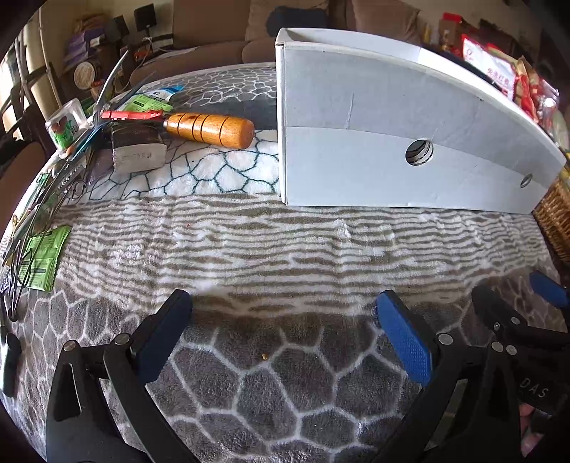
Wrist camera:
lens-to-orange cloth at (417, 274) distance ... Orange cloth not found
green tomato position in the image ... No green tomato in view
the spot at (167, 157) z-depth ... 0.19 m
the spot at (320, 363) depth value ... 0.09 m
